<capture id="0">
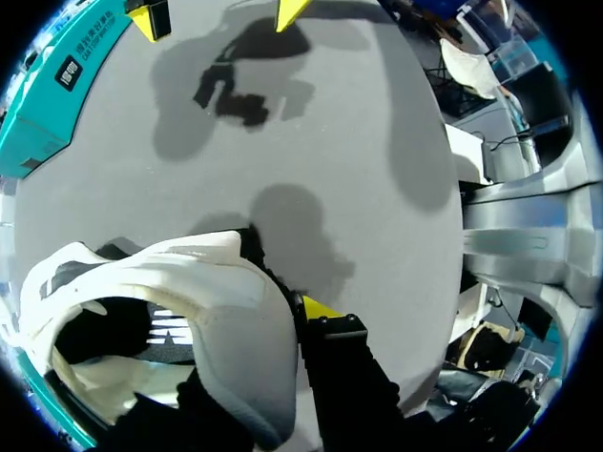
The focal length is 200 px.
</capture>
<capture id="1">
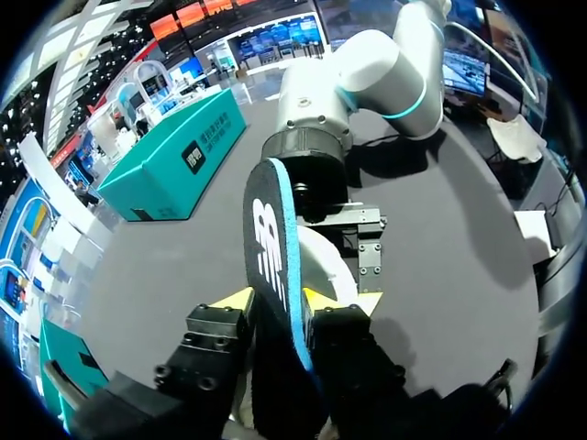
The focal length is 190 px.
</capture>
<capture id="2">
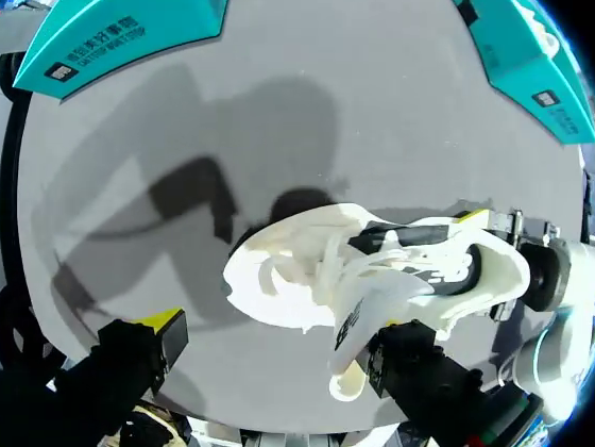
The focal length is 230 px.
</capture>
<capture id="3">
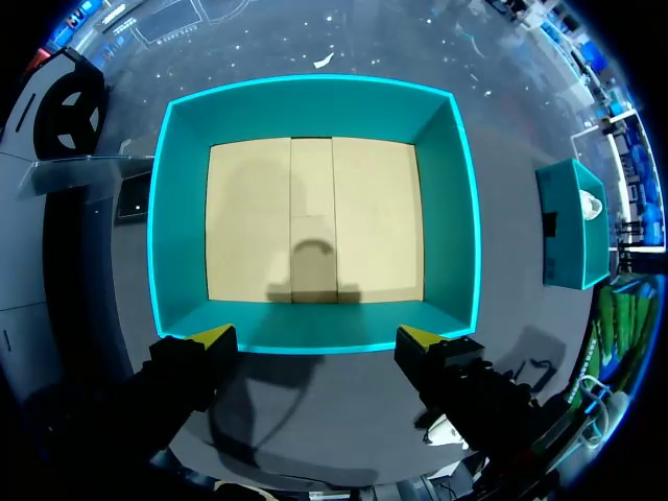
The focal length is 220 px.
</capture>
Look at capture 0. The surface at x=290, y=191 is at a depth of 19.6 cm.
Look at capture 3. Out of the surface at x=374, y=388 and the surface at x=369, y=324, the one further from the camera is the surface at x=374, y=388.
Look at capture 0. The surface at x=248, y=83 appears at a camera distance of 18.7 cm.
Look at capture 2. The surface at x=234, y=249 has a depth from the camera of 23.3 cm.
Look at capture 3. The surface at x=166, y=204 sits 21.8 cm from the camera.
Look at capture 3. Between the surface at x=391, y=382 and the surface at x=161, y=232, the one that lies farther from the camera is the surface at x=391, y=382.
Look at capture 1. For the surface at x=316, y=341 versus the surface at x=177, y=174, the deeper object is the surface at x=177, y=174.
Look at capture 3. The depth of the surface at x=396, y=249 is 33.6 cm.
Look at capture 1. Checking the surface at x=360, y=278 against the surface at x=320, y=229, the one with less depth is the surface at x=360, y=278.
